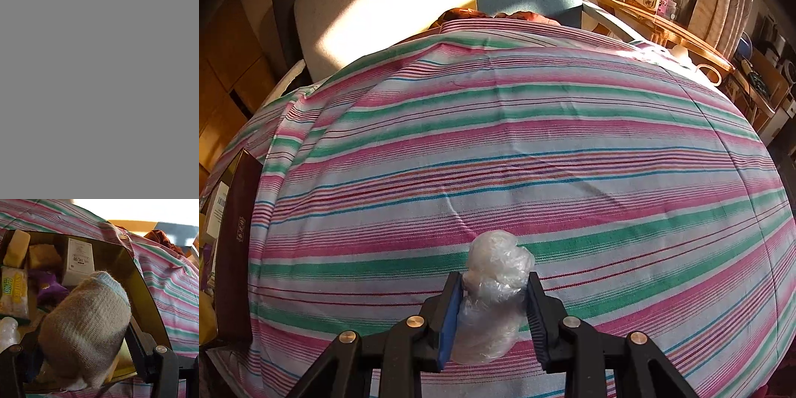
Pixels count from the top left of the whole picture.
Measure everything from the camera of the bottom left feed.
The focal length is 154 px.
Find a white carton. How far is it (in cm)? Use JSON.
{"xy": [80, 260], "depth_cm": 27.5}
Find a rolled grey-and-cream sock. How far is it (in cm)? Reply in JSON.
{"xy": [86, 326], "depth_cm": 8.9}
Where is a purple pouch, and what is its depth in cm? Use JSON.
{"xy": [51, 288], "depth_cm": 24.1}
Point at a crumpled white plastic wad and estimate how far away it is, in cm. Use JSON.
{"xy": [3, 336], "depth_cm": 15.9}
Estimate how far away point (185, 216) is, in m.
0.896
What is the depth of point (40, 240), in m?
0.305
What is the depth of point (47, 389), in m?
0.145
